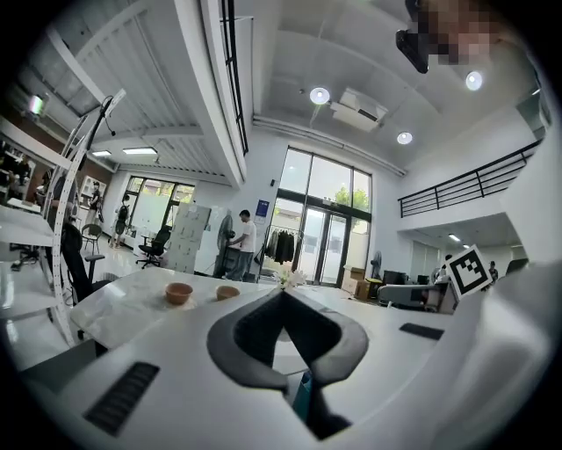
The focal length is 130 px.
**Question:** Is pixel (390, 251) less than 1.8 meters from the camera? True or false?
**Answer:** False.

**Question:** What's the camera depth reading for the bowls at (178, 291)?
**Answer:** 0.4 meters.

**Question:** Could you estimate how far pixel (392, 274) is from the camera?
**Answer:** 3.3 meters.

**Question:** Estimate the distance that separates pixel (390, 251) and the bowls at (178, 291).
**Answer:** 5.8 meters.

